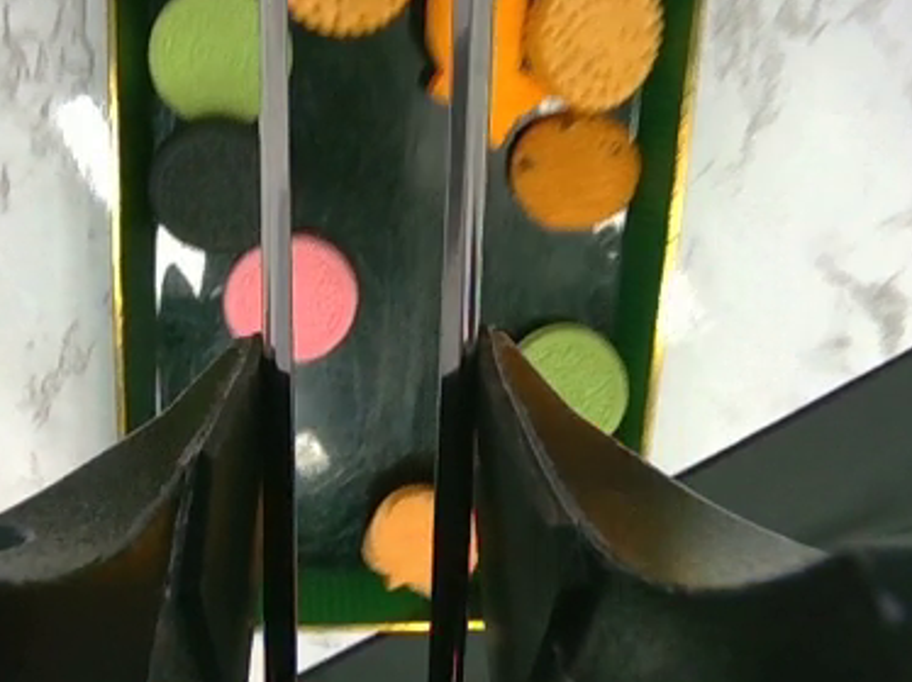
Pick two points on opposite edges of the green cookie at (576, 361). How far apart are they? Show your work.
Actual size ~ 4.1 cm
Edge pixels: (545, 330), (626, 411)
Size in pixels = sqrt((626 - 545)**2 + (411 - 330)**2) = 115 px
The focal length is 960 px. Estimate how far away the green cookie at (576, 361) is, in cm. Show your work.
Depth = focal length * actual size / size in pixels = 960 * 4.1 / 115 = 34.2 cm
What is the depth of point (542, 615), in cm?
7.7
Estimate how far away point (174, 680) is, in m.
0.070
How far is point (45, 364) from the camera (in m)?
0.330
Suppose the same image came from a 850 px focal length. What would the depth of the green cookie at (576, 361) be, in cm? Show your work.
Depth = focal length * actual size / size in pixels = 850 * 4.1 / 115 = 30.3 cm
